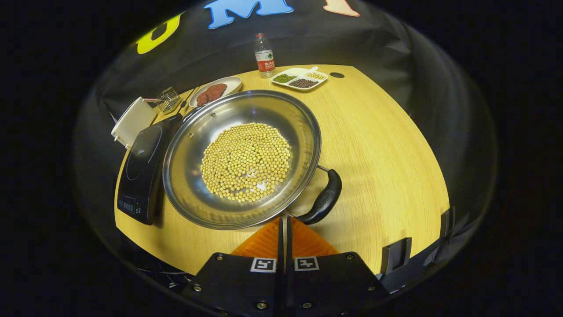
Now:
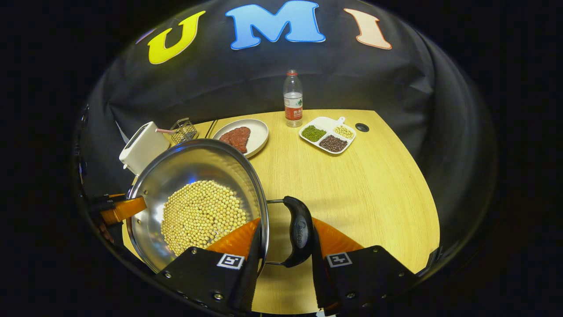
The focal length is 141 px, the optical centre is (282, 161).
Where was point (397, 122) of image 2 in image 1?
[379, 77]
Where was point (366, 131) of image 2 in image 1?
[340, 77]
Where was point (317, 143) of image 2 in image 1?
[287, 84]
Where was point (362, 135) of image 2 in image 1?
[336, 79]
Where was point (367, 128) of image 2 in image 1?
[342, 76]
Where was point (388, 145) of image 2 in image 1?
[364, 88]
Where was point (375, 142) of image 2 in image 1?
[350, 85]
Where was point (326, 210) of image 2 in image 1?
hidden
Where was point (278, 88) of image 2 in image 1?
[252, 50]
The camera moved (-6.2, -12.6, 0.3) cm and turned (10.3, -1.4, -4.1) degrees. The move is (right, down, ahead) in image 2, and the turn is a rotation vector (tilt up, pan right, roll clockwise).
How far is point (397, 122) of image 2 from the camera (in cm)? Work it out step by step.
In image 1: (379, 77)
Lens distortion: too large to triangulate
Depth ≈ 51.5 cm
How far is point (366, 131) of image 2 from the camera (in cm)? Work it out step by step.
In image 1: (340, 77)
Lens distortion: too large to triangulate
Depth ≈ 43.3 cm
